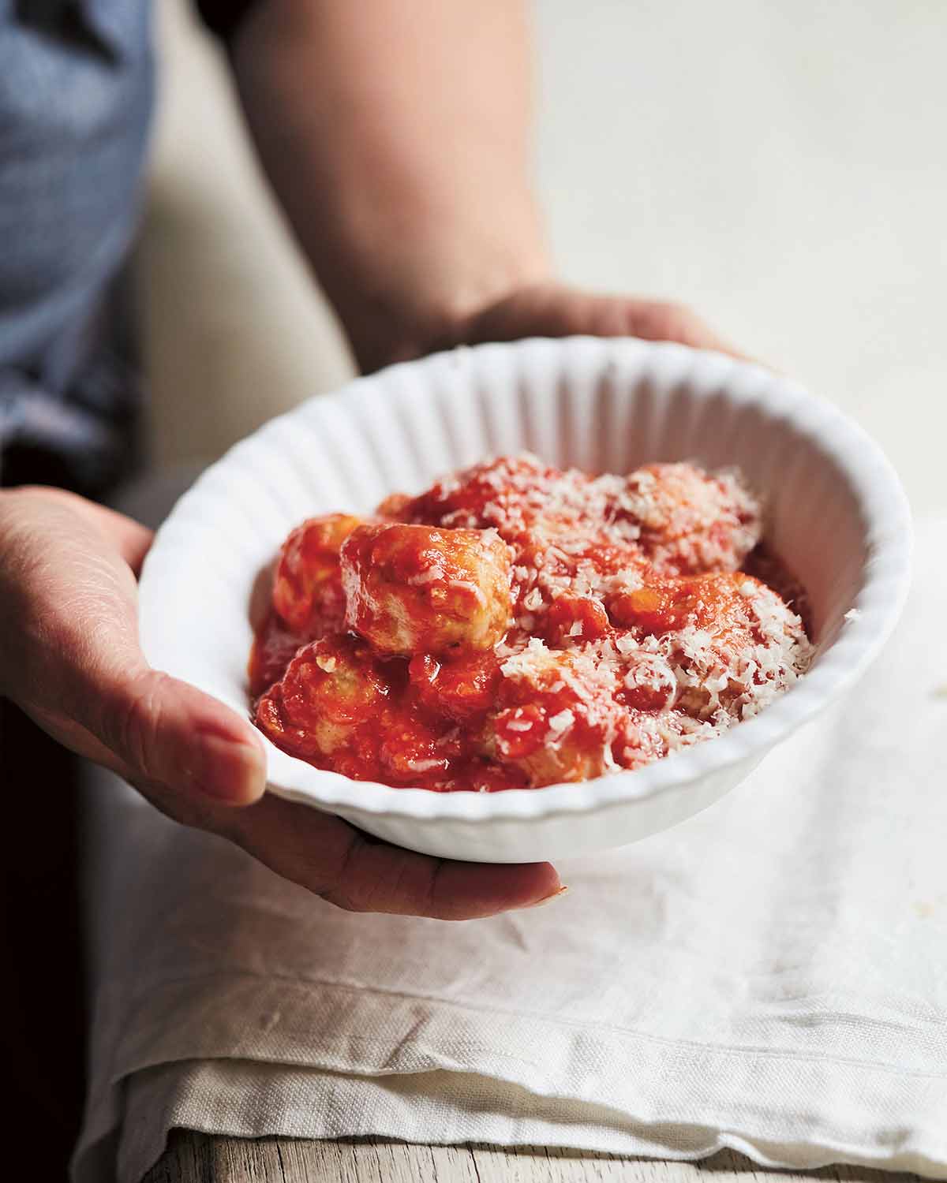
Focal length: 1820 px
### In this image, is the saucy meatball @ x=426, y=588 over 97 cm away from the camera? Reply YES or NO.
NO.

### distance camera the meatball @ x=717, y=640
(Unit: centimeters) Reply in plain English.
It's roughly 40.1 cm from the lens.

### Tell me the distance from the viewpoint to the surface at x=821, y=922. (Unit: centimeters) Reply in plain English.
Maybe 44.0 cm.

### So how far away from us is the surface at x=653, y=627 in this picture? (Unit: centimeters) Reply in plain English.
Maybe 41.1 cm.

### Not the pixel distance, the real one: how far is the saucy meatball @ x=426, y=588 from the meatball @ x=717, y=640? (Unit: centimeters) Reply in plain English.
It comes to 6.5 cm.

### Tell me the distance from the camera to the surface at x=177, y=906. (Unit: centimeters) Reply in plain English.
About 47.2 cm.

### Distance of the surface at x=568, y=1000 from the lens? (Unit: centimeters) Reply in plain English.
About 43.2 cm from the camera.

